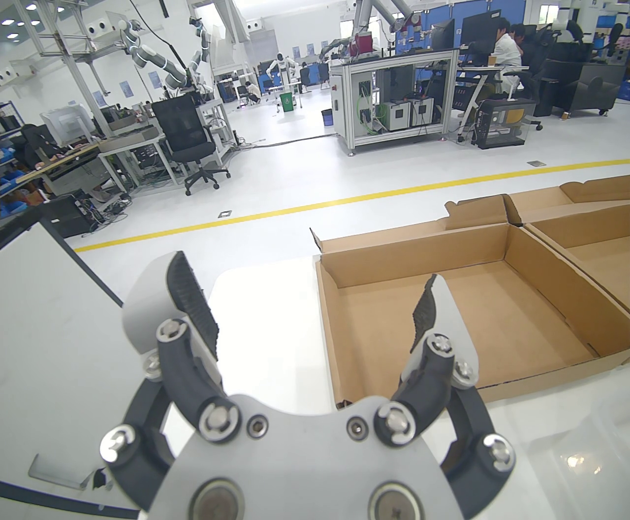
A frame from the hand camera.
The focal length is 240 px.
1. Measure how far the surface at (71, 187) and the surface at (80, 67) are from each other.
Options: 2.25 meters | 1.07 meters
2.25 meters
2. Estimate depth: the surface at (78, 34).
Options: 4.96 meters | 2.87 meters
2.87 meters
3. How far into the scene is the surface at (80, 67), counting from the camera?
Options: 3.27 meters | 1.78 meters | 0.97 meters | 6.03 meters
3.27 meters
